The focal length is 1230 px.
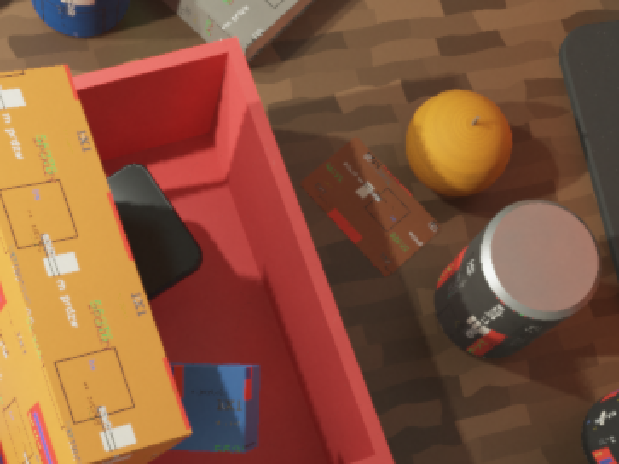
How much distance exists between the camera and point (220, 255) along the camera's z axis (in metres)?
0.797

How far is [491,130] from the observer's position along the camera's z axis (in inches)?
31.19

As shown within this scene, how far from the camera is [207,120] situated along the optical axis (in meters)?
0.801

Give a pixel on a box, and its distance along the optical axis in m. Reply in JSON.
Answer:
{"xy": [40, 294], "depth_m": 0.557}

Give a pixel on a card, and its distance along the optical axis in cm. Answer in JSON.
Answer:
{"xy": [370, 207], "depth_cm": 82.8}

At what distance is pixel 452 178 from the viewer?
2.608ft

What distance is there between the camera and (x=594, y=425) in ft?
2.560

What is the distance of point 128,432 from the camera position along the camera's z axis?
550 millimetres

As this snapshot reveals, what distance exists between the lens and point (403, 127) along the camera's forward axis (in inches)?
33.55
